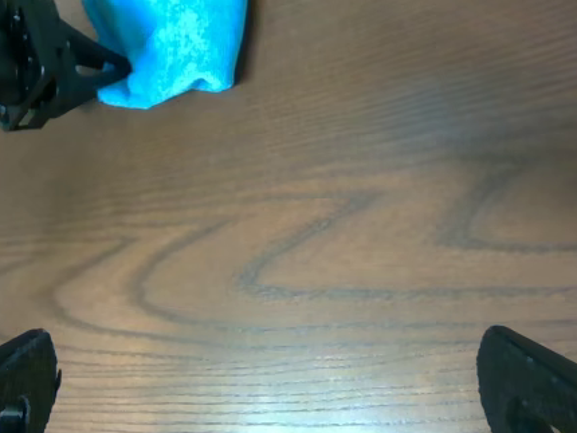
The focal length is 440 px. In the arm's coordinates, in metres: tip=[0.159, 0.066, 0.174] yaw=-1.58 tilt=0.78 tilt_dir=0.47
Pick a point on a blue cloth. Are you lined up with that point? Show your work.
Blue cloth: at (164, 7)
Going straight down, the gripper lands at: (390, 329)
Gap right in the picture ≈ -0.152 m
Gap up in the picture ≈ 0.241 m
Picture right, in the arm's axes = (cos(yaw), sin(yaw)) = (cos(-1.58), sin(-1.58)) = (-0.009, -1.000)
Picture up, in the arm's axes = (-sin(yaw), cos(yaw)) = (1.000, -0.009)
Move = gap right * picture right + gap up * picture up = -0.152 * (-0.009, -1.000) + 0.241 * (1.000, -0.009) = (0.242, 0.150) m
Target = tip + move = (0.159, 0.066) + (0.242, 0.150) = (0.401, 0.216) m
Distance to move = sqrt(0.242^2 + 0.150^2) = 0.285 m
Lined up (within 0.02 m)? 0.285 >= 0.02, so no
